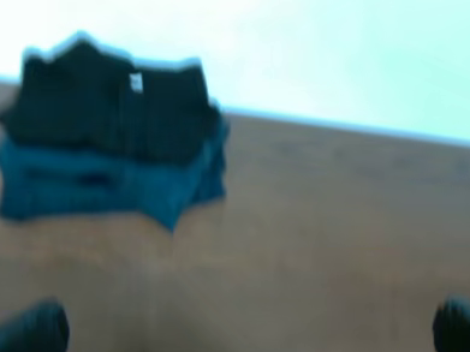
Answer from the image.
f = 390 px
Input: distance left right from fingers to the black cloth at (107, 106)? [metres] Just the number. Positive means right.
Output: -0.158
Input: In this wrist-cam shot, is the fabric at (61, 180) on the left or the right side of the fingers?
Output: left
Input: how much further does the gripper need to advance to be level with the fabric at (61, 180)
[metres] Just the number.
Output: 0.287
